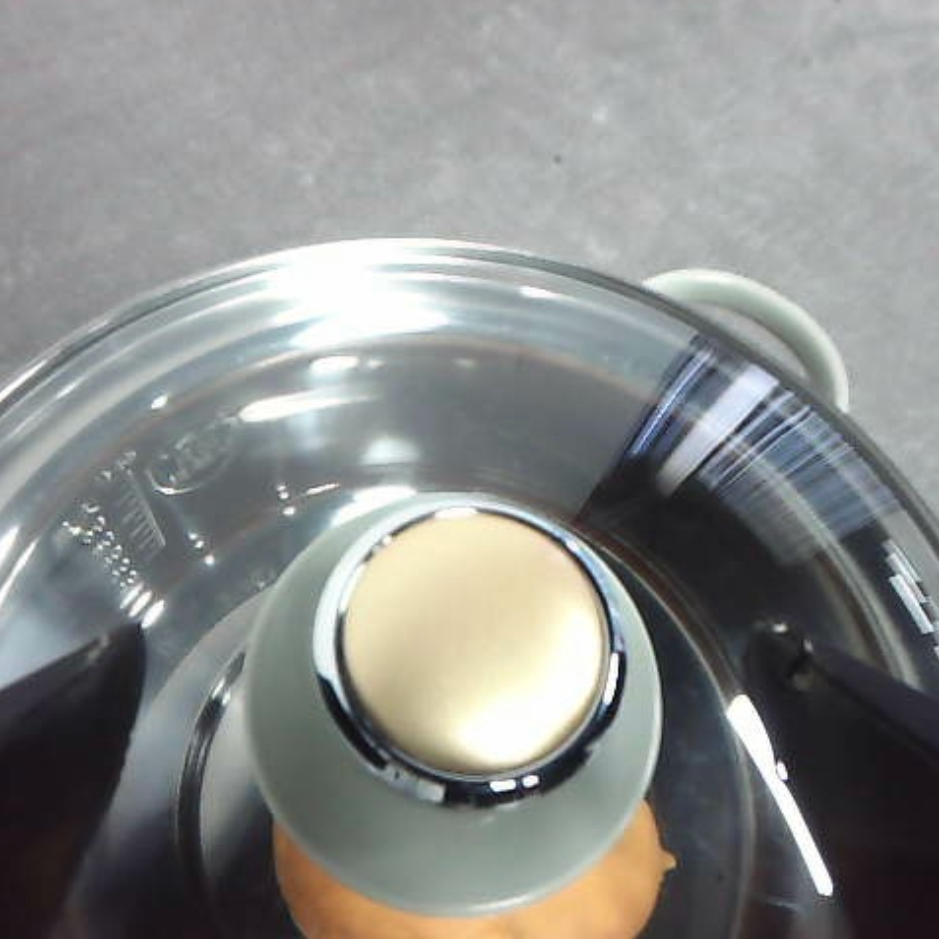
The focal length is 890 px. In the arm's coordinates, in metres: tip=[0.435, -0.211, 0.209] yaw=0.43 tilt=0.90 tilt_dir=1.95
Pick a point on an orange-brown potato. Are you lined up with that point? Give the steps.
Orange-brown potato: pixel (607, 904)
Where the gripper would land if it went straight down: (449, 648)
Offset right in the picture ≈ 0.042 m
Offset up in the picture ≈ -0.026 m
Picture right, in the arm's axes = (cos(yaw), sin(yaw)) = (cos(0.43), sin(0.43)) = (0.909, 0.417)
Picture up, in the arm's axes = (-sin(yaw), cos(yaw)) = (-0.417, 0.909)
Move = offset right × picture right + offset up × picture up = 0.042 × (0.909, 0.417) + (-0.026) × (-0.417, 0.909) = (0.049, -0.006) m
Goal = tip + move = (0.435, -0.211) + (0.049, -0.006) = (0.484, -0.217) m
Distance to move = √(0.049² + (-0.006)²) = 0.049 m
Lined up (within 0.02 m)? 0.049 ≥ 0.02, so no
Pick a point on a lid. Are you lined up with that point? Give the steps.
Lid: pixel (292, 392)
Where the gripper would land if it went straight down: (449, 648)
Offset right in the picture ≈ -0.037 m
Offset up in the picture ≈ 0.090 m
Picture right, in the arm's axes = (cos(yaw), sin(yaw)) = (cos(0.43), sin(0.43)) = (0.909, 0.417)
Picture up, in the arm's axes = (-sin(yaw), cos(yaw)) = (-0.417, 0.909)
Move = offset right × picture right + offset up × picture up = -0.037 × (0.909, 0.417) + 0.090 × (-0.417, 0.909) = (-0.071, 0.066) m
Goal = tip + move = (0.435, -0.211) + (-0.071, 0.066) = (0.364, -0.145) m
Distance to move = √((-0.071)² + 0.066²) = 0.097 m
Lined up (within 0.02 m)? 0.097 ≥ 0.02, so no
